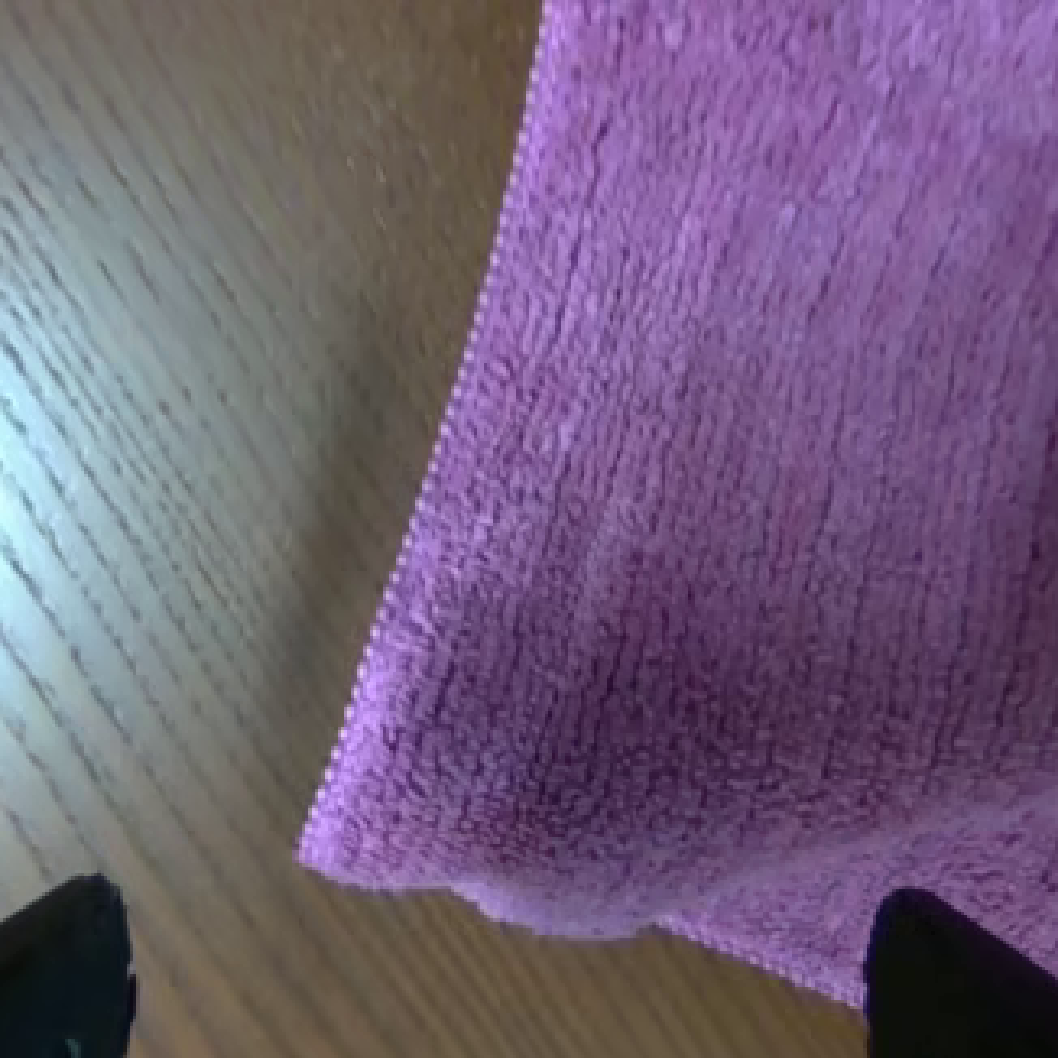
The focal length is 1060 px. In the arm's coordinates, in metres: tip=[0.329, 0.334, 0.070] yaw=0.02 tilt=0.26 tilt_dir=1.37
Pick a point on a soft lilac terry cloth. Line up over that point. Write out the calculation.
Soft lilac terry cloth: pixel (965, 572)
Going straight down, the gripper lands at: (468, 742)
Gap right in the image ≈ 0.077 m
Gap up in the image ≈ 0.024 m
Image right, in the arm's axes = (cos(yaw), sin(yaw)) = (cos(0.02), sin(0.02)) = (1.000, 0.020)
Image up, in the arm's axes = (-sin(yaw), cos(yaw)) = (-0.020, 1.000)
Move = gap right * image right + gap up * image up = 0.077 * (1.000, 0.020) + 0.024 * (-0.020, 1.000) = (0.077, 0.026) m
Goal = tip + move = (0.329, 0.334) + (0.077, 0.026) = (0.406, 0.360) m
Length of the move = sqrt(0.077^2 + 0.026^2) = 0.081 m
Lined up before the move (within 0.02 m)? 0.081 >= 0.02, so no
